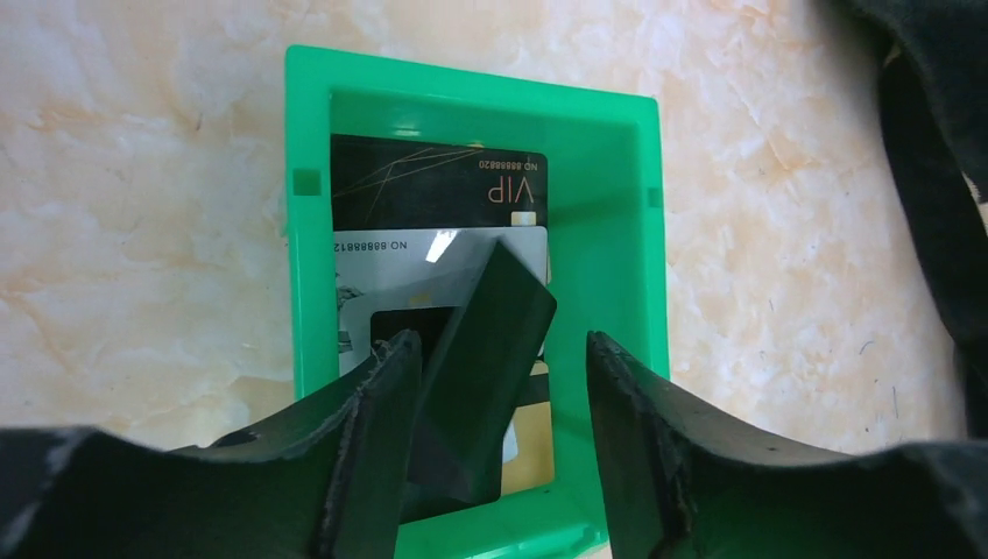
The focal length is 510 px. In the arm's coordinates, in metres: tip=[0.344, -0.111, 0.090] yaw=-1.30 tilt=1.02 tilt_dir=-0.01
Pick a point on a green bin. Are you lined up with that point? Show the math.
Green bin: pixel (354, 93)
Spot straight below the gripper: (464, 341)
Offset right in the picture ≈ -0.044 m
Offset up in the picture ≈ 0.069 m
Picture right, in the arm's axes = (cos(yaw), sin(yaw)) = (cos(-1.30), sin(-1.30)) = (0.267, -0.964)
Picture up, in the arm's axes = (-sin(yaw), cos(yaw)) = (0.964, 0.267)
Move = offset right × picture right + offset up × picture up = -0.044 × (0.267, -0.964) + 0.069 × (0.964, 0.267) = (0.055, 0.061) m
Goal = tip + move = (0.344, -0.111) + (0.055, 0.061) = (0.399, -0.050) m
Length of the move = √(0.055² + 0.061²) = 0.082 m
Lined up (within 0.02 m)? 0.082 ≥ 0.02, so no
